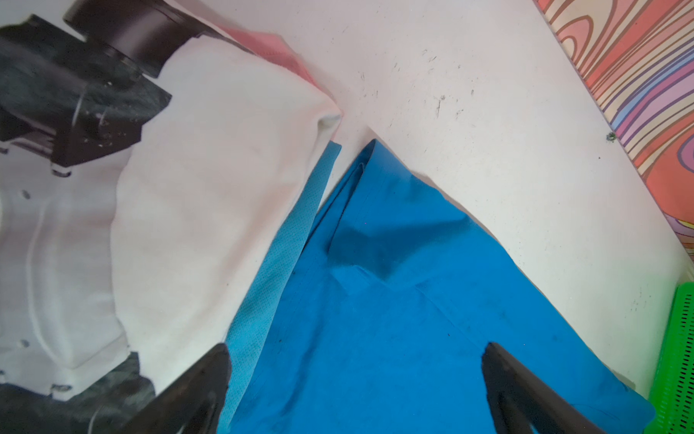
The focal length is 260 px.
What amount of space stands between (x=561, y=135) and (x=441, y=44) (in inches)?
8.58

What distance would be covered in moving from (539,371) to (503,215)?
0.637 feet

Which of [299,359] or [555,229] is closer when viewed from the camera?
[299,359]

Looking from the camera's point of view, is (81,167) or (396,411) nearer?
(81,167)

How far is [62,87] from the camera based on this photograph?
118 mm

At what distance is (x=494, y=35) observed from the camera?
0.945 ft

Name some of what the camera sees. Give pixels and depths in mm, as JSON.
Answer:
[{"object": "lighter blue t-shirt", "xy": [272, 273], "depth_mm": 168}]

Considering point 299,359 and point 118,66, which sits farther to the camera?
point 299,359

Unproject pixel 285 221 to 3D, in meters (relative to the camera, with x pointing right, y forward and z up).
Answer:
(-0.039, 0.167, -0.002)

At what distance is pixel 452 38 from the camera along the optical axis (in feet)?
0.869

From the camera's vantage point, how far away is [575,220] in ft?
1.153

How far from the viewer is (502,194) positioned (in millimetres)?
295

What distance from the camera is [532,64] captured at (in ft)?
1.030

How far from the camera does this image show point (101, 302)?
0.379 feet

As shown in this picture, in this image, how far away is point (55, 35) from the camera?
11.4cm

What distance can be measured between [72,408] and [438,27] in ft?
1.185

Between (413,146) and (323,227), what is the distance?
0.116m

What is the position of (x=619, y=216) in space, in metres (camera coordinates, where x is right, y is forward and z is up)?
(0.436, 0.397, 0.001)
